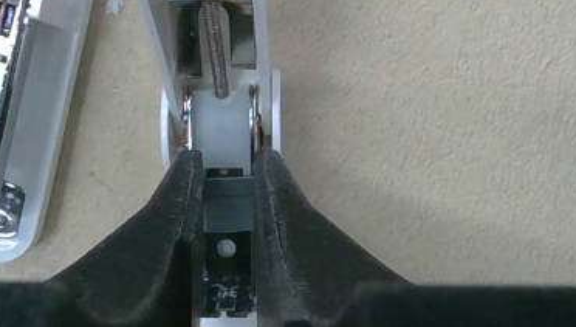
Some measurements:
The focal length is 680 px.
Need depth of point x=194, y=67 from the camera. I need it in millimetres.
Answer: 139 millimetres
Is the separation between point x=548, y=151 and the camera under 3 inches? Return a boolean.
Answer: false
